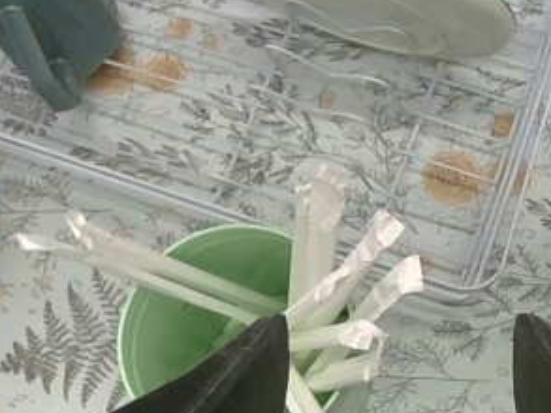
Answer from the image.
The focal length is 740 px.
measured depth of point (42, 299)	0.523 meters
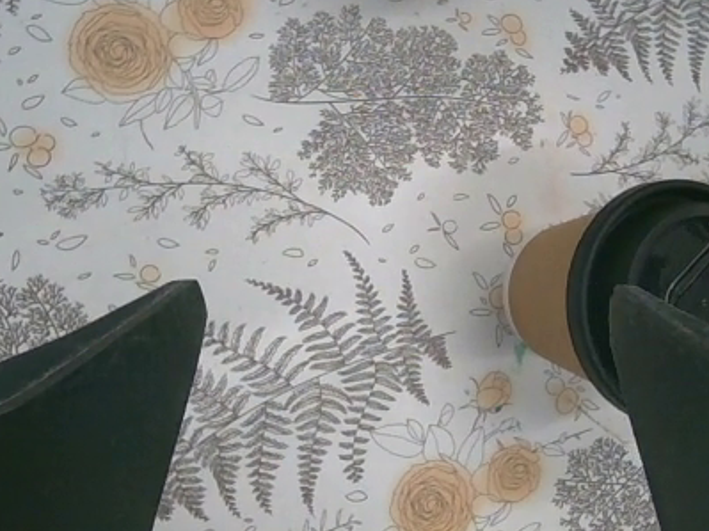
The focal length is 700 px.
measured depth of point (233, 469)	0.298 meters
